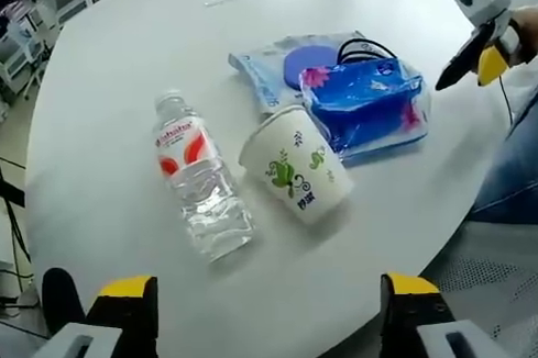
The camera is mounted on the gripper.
To bring the blue bag at [366, 104] to the bottle, is the motion to the right or to the left in the image?
Answer:
left
Which vertical direction in the frame gets the cup over to the blue bag at [366, 104]?
Answer:
up
Someone wants to drag the bottle to the cup. Do they drag it right or left in the picture?
Answer:
right
does moving the flat packet to the bottle mean bringing it closer to the camera or farther from the camera?
Answer:
closer
Which side of the blue bag at [366, 104] is the flat packet on in the image, left or right?
Answer:
left
Is the bottle narrow enough to fit between gripper fingers opened all the way to 1 in? (yes/no)
Answer:
no
